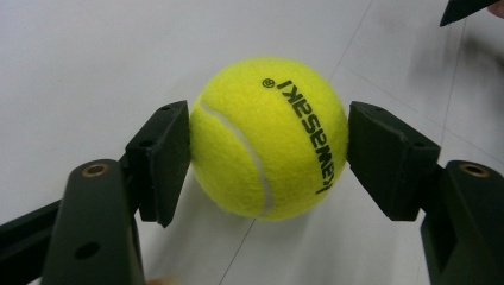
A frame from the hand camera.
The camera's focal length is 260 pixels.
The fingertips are 40 mm off the work surface.
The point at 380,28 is 0 mm above the work surface.
